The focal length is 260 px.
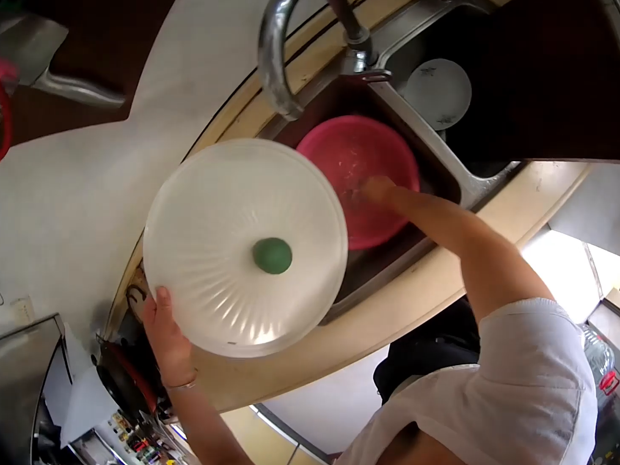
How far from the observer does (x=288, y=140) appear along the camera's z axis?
20.38 inches

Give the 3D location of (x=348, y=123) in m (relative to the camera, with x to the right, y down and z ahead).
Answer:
(0.080, -0.237, 0.530)

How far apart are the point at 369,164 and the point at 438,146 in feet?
0.63

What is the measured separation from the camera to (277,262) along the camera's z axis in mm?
323

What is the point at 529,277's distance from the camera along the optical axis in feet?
0.60

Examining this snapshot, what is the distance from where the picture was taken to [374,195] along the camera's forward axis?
1.674ft

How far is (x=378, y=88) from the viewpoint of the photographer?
1.306 ft

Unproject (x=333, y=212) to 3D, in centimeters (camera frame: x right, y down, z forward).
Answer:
(4.0, -3.4, 44.2)

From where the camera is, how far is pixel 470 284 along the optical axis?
240 mm

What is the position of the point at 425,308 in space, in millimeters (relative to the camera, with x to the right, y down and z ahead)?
(204, 139, 421)

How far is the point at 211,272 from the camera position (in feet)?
1.03

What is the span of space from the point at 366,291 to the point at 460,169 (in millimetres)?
277

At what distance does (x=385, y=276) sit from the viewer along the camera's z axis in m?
0.45

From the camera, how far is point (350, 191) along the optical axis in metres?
0.53
